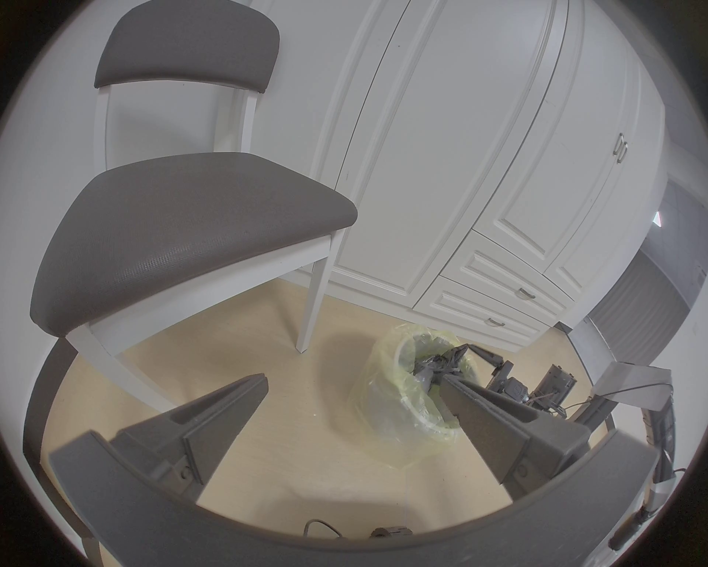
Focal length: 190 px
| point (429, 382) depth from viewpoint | 15.4 in. |
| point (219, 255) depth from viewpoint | 5.1 in. |
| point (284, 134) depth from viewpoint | 15.2 in. |
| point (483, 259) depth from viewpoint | 21.3 in. |
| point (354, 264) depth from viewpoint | 24.6 in. |
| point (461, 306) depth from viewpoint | 26.9 in. |
